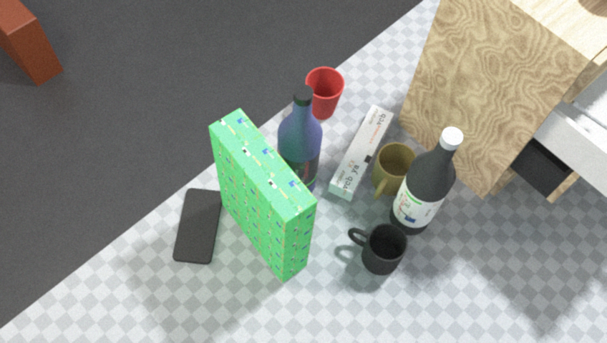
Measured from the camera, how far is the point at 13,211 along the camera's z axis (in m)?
1.792

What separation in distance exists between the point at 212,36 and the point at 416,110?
1.242 m

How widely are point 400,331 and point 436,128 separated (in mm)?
385

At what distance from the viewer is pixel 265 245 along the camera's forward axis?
0.968m

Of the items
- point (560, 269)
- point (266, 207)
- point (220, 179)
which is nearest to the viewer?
point (266, 207)

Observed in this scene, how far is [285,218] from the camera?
78.4 cm

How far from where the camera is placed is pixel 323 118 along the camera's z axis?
1188mm

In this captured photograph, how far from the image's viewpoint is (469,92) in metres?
0.967

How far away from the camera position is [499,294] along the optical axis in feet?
3.413

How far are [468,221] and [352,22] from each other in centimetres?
130.9

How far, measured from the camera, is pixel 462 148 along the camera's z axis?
42.43 inches

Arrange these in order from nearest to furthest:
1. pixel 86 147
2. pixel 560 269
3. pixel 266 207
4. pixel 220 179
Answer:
pixel 266 207 → pixel 220 179 → pixel 560 269 → pixel 86 147

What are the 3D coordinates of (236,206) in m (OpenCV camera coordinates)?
(-0.116, 0.060, 0.993)

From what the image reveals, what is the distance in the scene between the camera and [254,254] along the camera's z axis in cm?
105.2

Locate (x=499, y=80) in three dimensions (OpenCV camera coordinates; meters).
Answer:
(0.306, -0.142, 0.895)

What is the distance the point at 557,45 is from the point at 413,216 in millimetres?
374

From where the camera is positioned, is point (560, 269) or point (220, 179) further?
point (560, 269)

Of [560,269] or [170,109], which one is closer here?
[560,269]

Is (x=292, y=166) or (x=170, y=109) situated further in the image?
(x=170, y=109)

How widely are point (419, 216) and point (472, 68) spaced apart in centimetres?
26.6

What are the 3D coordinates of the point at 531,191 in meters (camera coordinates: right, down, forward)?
(0.453, 0.039, 1.142)

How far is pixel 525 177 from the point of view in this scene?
101.4 cm

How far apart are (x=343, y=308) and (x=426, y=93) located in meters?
0.419
